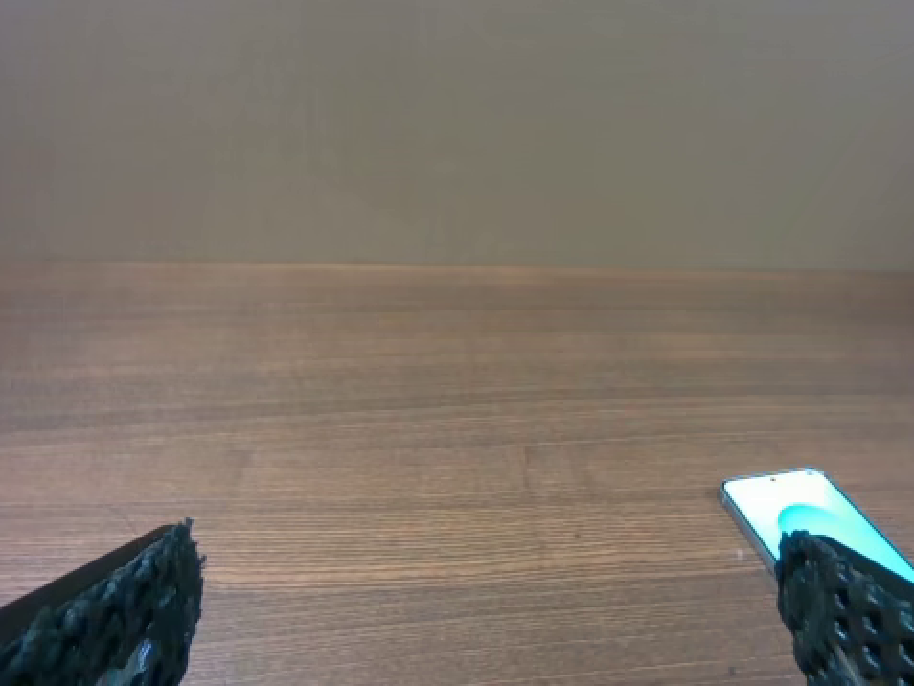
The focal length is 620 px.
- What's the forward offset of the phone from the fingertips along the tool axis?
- about 20.4 centimetres
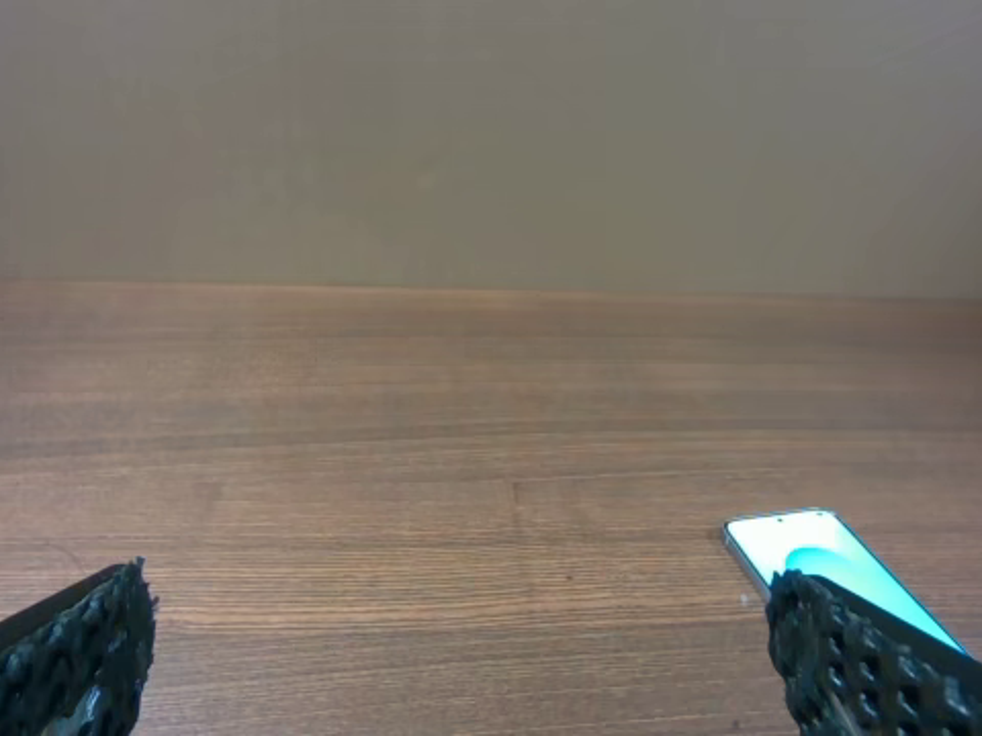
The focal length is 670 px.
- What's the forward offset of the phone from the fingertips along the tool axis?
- about 20.5 centimetres
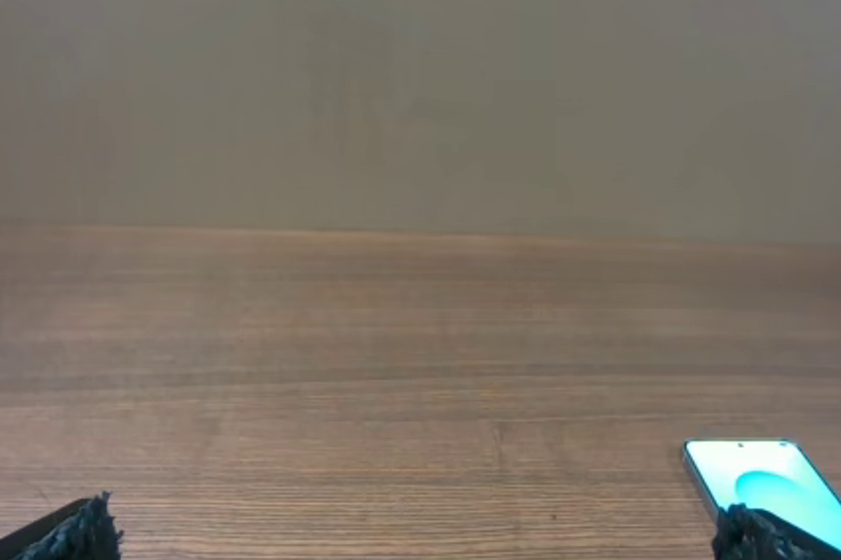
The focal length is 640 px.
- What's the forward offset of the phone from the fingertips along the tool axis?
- about 20.5 centimetres
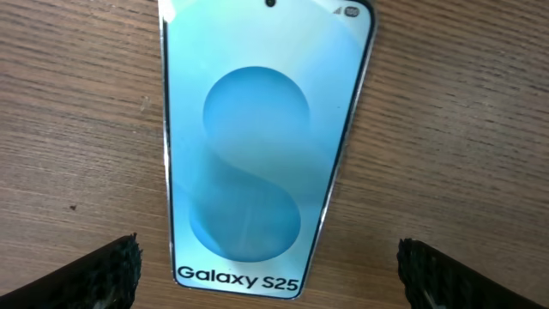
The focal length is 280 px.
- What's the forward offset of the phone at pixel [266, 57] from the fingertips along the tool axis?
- about 3.0 centimetres
